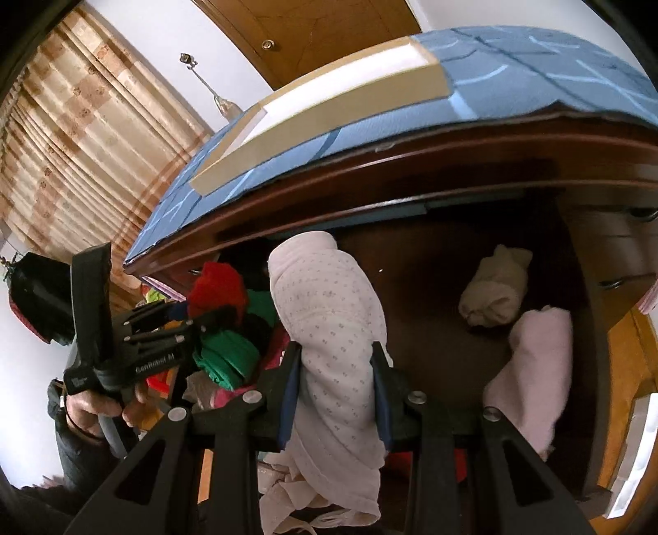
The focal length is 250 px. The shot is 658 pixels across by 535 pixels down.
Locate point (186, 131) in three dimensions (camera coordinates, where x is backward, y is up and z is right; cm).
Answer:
(-103.7, 83.4, -80.1)

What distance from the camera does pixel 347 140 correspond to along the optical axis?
0.160 m

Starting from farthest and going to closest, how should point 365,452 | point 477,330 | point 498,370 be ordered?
point 477,330 > point 498,370 > point 365,452

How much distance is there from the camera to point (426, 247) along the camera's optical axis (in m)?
0.271

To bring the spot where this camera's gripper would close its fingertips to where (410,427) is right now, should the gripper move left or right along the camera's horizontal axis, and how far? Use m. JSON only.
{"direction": "right", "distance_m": 0.023}

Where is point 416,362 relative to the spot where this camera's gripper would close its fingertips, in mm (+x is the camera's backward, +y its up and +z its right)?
(-89, -37, 78)

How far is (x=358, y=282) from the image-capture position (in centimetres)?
11.9

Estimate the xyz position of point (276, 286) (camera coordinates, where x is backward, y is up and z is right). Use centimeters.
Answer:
(-12.9, -0.2, -2.8)

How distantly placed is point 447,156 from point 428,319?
15.7 cm

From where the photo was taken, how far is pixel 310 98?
296 mm

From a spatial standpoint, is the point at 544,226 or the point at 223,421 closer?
the point at 223,421

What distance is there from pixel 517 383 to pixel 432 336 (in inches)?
3.96

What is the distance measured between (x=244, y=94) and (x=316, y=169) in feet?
4.534

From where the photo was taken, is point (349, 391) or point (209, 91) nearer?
point (349, 391)

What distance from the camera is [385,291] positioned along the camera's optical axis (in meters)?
0.272

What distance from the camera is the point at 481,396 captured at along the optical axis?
0.560 feet

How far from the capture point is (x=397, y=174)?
147 millimetres

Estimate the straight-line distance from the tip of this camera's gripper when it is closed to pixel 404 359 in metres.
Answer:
0.123

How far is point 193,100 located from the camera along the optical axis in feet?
3.249

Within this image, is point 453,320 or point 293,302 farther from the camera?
point 453,320

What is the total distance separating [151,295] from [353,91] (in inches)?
94.21

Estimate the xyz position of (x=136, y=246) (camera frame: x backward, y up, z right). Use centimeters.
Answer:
(-44.6, 8.3, -44.4)

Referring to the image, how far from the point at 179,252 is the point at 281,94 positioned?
333 millimetres

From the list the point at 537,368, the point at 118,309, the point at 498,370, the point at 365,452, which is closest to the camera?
the point at 365,452

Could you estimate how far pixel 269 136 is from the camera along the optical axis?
20.7cm

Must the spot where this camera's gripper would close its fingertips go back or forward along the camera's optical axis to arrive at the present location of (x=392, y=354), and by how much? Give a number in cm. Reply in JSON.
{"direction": "forward", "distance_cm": 10.5}

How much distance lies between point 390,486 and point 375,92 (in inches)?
13.05
